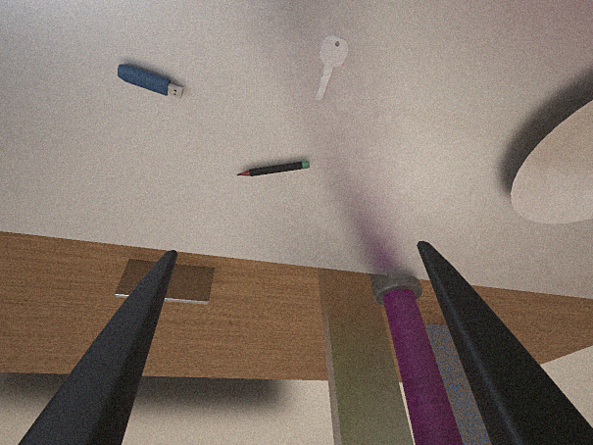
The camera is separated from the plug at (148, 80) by two hundred fifty-seven millimetres.
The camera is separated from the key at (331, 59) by two hundred fifty-four millimetres.
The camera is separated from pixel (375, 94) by two hundred eighty-three millimetres.
